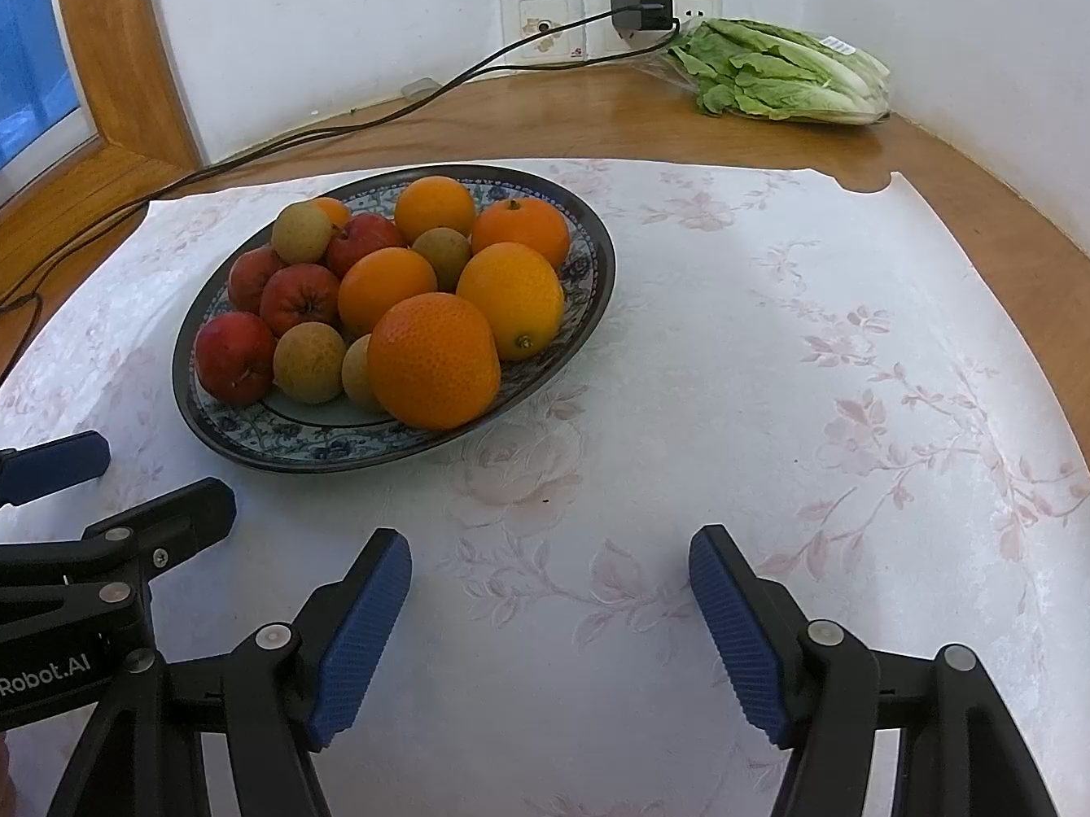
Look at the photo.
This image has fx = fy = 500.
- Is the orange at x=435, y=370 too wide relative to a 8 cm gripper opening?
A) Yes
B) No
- B) No
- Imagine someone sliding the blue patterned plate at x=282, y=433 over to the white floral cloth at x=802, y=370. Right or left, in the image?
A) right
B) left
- A) right
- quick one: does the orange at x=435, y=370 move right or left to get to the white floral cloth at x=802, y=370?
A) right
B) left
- A) right
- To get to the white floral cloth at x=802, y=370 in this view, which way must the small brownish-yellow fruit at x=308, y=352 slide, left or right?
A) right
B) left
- A) right
